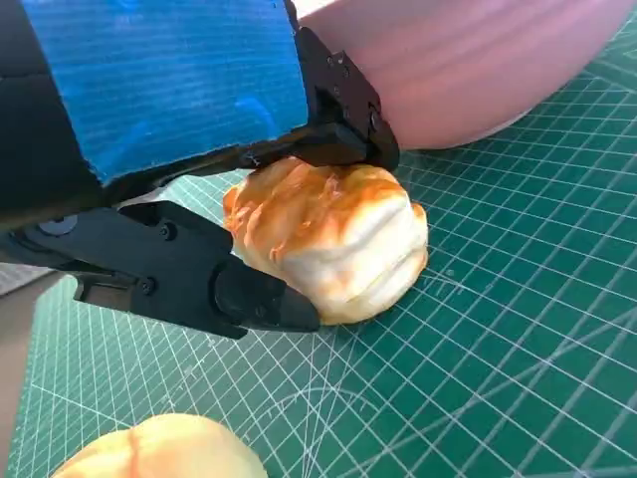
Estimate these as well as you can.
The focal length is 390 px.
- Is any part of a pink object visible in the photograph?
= Yes, near the top.
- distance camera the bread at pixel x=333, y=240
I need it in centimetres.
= 12
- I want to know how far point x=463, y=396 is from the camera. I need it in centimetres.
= 11
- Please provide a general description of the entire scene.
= A black gripper with a patch of blue on its upper part is holding a golden-brown, bread-like item above a green mat marked with white lines. A second, paler bread-like item is partly visible at the bottom edge, and a smooth pink object stands in the background.
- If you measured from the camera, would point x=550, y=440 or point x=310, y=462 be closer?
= point x=550, y=440
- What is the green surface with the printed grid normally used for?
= Protecting a work surface while cutting.
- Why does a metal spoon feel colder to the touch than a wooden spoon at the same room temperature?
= Metal conducts heat away from the hand more quickly than wood does.
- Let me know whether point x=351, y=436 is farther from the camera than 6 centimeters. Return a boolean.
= true
